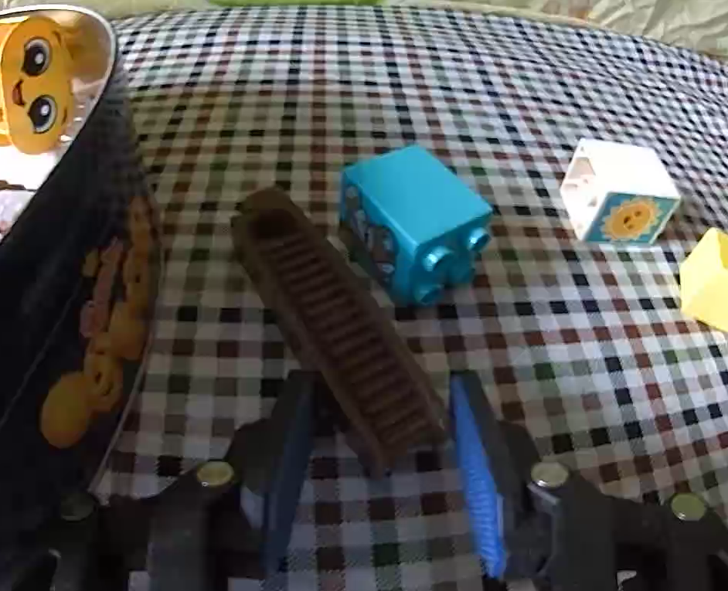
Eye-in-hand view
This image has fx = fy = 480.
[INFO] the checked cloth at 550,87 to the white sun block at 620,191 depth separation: 10 cm
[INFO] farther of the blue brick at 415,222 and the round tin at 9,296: the blue brick
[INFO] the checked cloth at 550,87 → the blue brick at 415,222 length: 19 cm
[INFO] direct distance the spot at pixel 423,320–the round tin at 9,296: 12 cm
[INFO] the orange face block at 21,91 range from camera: 14 cm
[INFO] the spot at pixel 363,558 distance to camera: 11 cm
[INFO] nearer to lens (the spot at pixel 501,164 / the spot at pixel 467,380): the spot at pixel 467,380
